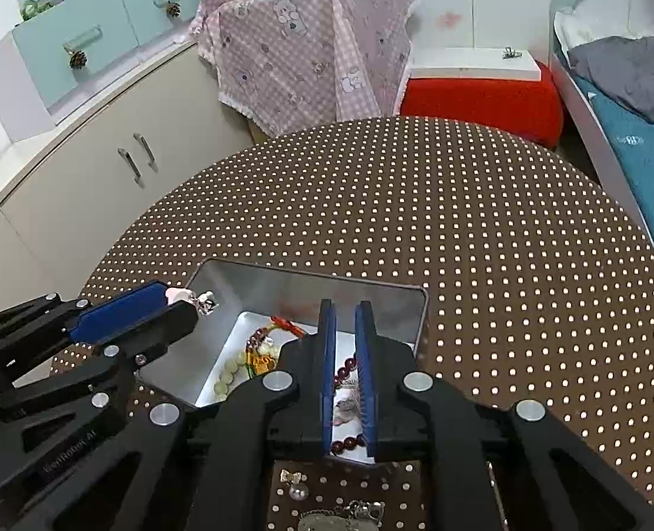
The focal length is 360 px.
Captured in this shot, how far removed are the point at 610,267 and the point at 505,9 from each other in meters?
1.540

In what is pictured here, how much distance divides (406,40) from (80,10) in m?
1.175

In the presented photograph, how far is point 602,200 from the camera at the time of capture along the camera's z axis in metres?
0.265

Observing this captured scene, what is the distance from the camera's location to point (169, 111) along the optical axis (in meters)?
0.903

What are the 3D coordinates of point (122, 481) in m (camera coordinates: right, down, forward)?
(-0.040, 0.044, 0.054)

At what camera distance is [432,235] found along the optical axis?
28.9 cm

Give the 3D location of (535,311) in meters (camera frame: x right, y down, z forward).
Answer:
(0.144, 0.036, 0.222)

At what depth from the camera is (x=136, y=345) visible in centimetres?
14.2

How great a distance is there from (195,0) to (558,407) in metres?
1.393

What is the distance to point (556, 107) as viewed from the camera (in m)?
1.129

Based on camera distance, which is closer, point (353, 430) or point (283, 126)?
point (353, 430)

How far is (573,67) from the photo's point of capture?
0.972 meters

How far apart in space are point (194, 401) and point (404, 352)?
0.187 metres

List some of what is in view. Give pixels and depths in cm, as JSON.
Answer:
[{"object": "pearl bow earring", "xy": [294, 484], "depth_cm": 18.4}]

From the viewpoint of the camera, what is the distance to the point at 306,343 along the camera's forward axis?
9.9 cm

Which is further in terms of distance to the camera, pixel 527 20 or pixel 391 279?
pixel 527 20

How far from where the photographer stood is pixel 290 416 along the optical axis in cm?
7.4

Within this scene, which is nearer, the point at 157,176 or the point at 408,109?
the point at 157,176
